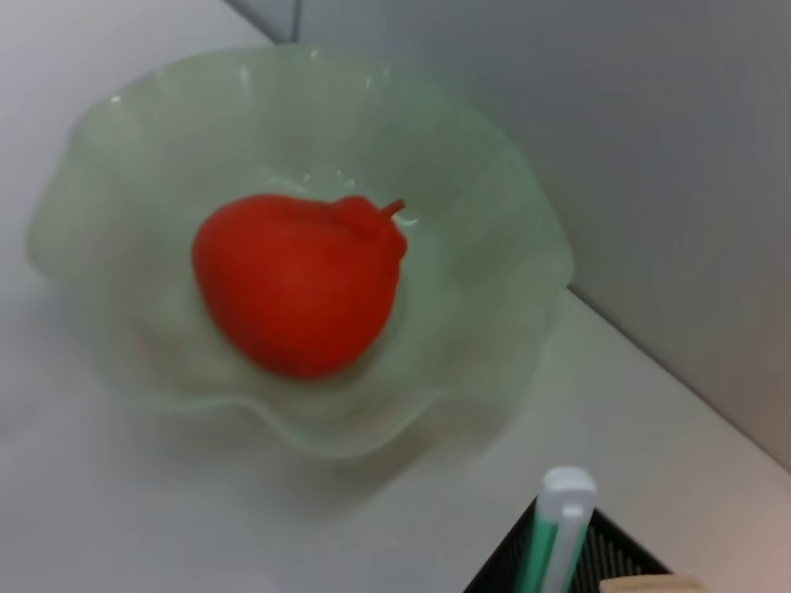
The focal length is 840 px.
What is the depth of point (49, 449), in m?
0.321
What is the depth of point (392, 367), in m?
0.377
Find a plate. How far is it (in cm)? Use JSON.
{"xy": [520, 205], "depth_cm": 39.3}
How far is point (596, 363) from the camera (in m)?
0.408
